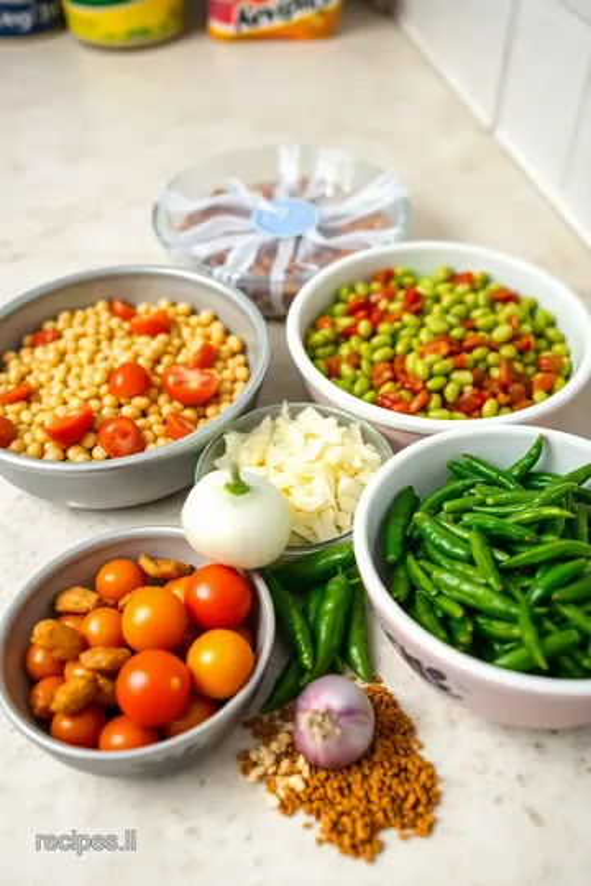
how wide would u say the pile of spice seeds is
80 millimeters

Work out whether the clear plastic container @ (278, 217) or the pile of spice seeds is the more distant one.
the clear plastic container

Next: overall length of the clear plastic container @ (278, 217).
146 millimeters

